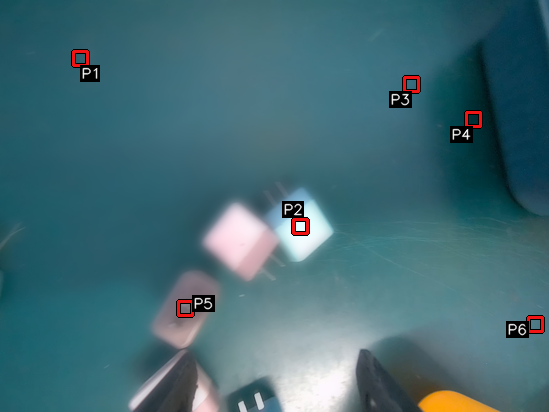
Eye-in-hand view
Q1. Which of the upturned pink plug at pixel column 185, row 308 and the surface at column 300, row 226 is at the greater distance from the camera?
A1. surface at column 300, row 226

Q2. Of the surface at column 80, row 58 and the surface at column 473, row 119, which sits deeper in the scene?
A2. surface at column 473, row 119

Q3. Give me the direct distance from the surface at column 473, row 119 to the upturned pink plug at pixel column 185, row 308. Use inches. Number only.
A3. 13.3

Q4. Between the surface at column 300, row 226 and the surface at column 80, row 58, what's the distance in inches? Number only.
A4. 8.7

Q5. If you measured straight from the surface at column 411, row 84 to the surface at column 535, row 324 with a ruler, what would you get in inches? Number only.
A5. 10.6

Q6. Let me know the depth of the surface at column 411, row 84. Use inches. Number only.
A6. 9.9

